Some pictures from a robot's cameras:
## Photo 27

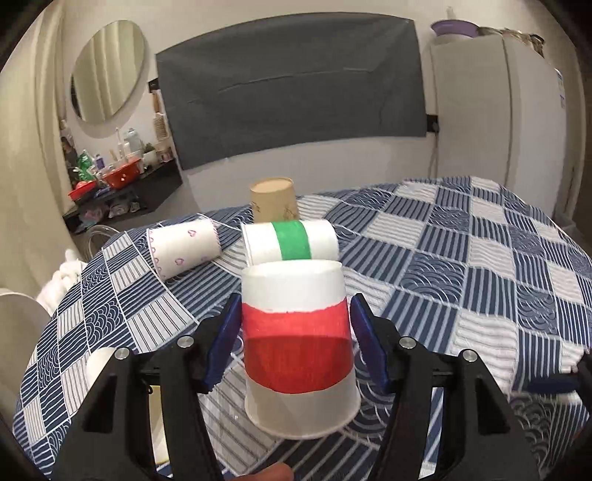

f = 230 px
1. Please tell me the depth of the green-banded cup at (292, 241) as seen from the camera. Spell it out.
Two hundred fourteen millimetres
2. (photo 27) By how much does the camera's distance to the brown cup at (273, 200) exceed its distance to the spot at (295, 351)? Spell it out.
One hundred fifty-seven millimetres
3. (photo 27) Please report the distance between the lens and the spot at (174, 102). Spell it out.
Seven hundred sixty-three millimetres
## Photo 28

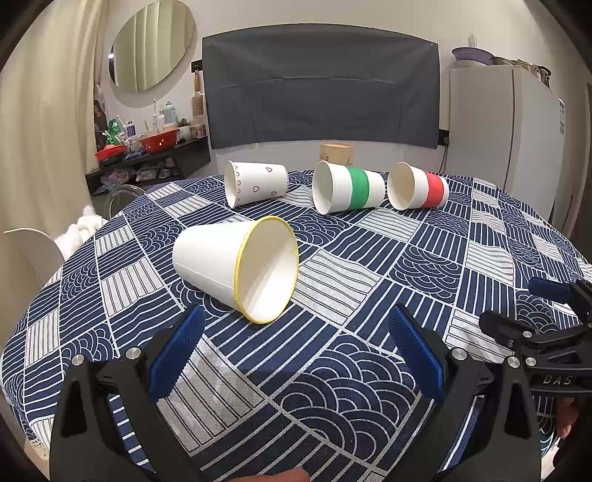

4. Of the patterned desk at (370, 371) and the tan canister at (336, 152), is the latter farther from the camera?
Yes
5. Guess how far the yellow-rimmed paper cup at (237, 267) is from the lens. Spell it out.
One hundred twenty-seven millimetres
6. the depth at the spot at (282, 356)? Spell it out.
One hundred thirty-nine millimetres
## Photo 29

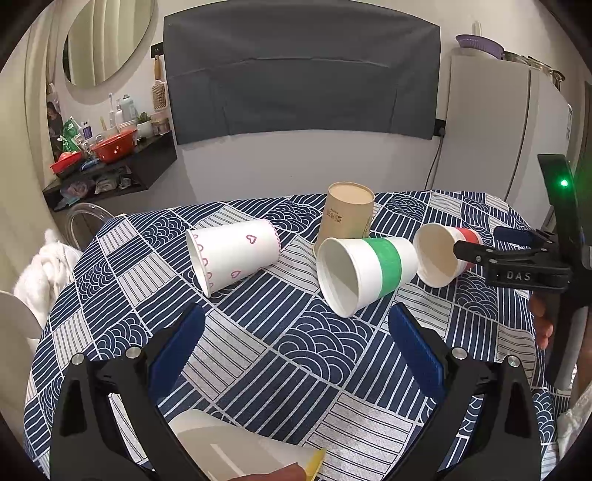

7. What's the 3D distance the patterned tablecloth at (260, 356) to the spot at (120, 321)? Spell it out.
One hundred seventy-two millimetres
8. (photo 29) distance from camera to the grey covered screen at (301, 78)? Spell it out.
Seven hundred four millimetres
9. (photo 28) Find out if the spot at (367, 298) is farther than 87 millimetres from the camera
Yes
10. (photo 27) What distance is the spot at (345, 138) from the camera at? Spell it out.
Eight hundred eighty-eight millimetres
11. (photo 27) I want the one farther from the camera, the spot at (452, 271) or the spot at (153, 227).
The spot at (153, 227)
